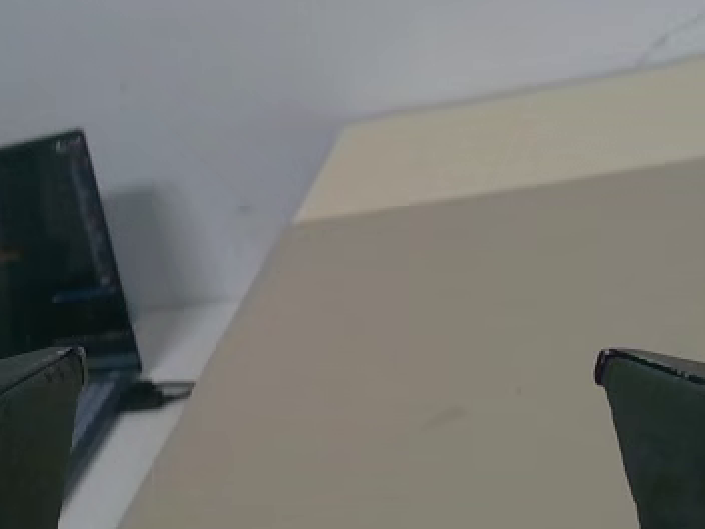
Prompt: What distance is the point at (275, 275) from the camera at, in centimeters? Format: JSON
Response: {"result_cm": 52}

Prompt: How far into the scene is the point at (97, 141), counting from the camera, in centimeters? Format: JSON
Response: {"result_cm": 79}

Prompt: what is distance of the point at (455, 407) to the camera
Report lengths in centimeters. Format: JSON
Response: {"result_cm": 34}

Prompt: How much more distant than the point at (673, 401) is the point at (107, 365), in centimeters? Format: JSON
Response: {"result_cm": 66}

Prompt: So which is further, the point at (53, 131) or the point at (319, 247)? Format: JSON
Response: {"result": "point at (53, 131)"}

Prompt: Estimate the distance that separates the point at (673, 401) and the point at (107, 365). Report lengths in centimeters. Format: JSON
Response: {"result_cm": 72}

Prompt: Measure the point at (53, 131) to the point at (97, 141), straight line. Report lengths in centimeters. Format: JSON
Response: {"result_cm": 5}

